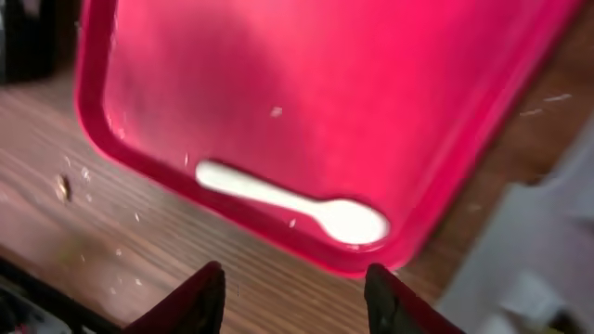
Operator: I need the depth offset of the white spoon near (297, 206) relative to the spot at (518, 109), please.
(1) 50 millimetres
(2) 33 millimetres
(3) 74 millimetres
Robot: (1)
Operator: Is the spot at (61, 232) farther from the camera than the spot at (434, 246)?
(1) No
(2) Yes
Robot: (2)
Operator: Please tell me the depth of the flat red tray near (277, 83) as seen from the camera.
(1) 69 millimetres
(2) 123 millimetres
(3) 38 millimetres
(4) 221 millimetres
Robot: (4)
Operator: ok so the spot at (393, 56) and the spot at (337, 199), which one is further away from the camera in this shot
(1) the spot at (337, 199)
(2) the spot at (393, 56)
Robot: (1)
Operator: how far away is the spot at (569, 160) from the camera in this shot
(1) 185 millimetres
(2) 124 millimetres
Robot: (1)
Operator: Roughly how far is the flat red tray near (277, 83) from the white spoon near (297, 206) in the actual scene?
(1) 94 millimetres
(2) 21 millimetres
(3) 10 millimetres
(4) 45 millimetres
Robot: (1)
